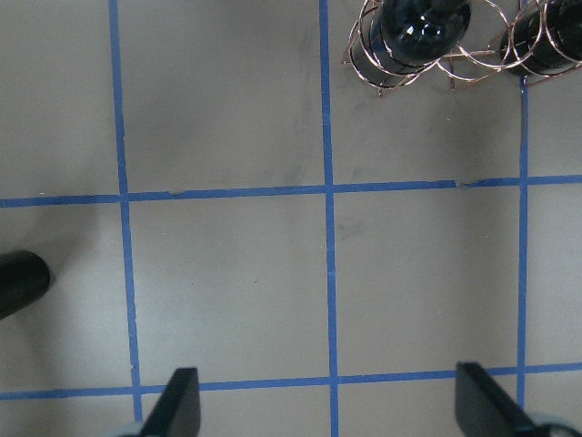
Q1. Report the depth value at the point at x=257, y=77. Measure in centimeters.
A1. 49.2 cm

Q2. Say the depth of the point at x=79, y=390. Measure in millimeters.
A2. 519 mm

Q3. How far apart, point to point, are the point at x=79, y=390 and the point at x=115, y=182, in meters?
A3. 0.262 m

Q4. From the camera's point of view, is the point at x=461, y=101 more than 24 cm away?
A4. yes

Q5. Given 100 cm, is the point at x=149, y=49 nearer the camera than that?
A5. yes

